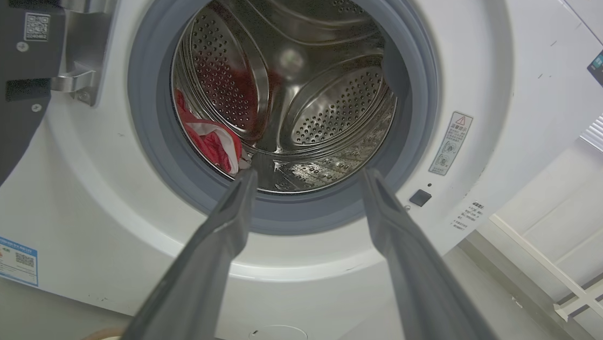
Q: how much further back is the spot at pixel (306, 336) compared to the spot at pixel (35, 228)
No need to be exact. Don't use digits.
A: one hundred sixty-one millimetres
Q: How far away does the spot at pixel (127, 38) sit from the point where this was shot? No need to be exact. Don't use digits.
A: two hundred fifty-three millimetres
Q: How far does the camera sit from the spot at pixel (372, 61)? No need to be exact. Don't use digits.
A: six hundred thirty-five millimetres
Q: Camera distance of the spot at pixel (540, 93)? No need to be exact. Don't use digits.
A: two hundred fifty-nine millimetres
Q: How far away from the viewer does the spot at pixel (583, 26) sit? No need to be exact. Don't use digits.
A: two hundred twenty-five millimetres
